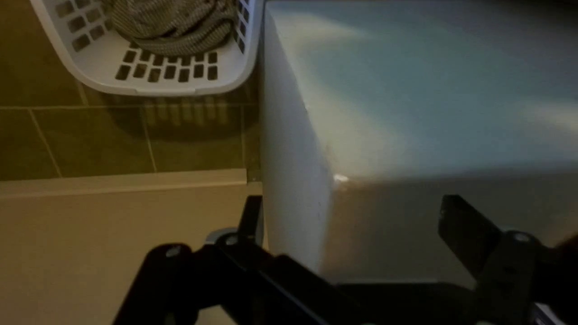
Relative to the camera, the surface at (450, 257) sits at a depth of 28.1 centimeters.
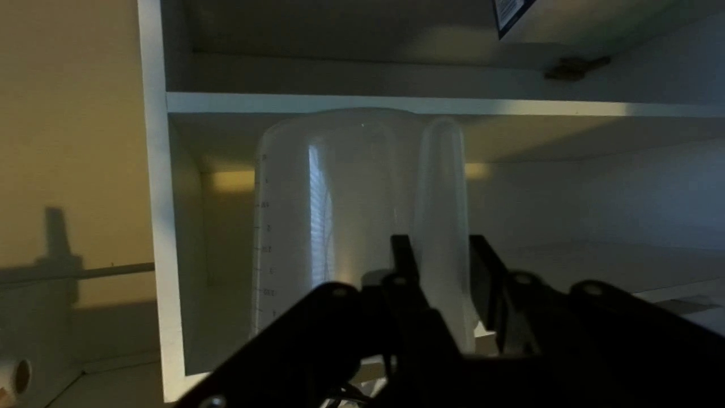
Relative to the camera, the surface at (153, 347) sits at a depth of 63.1 centimeters.
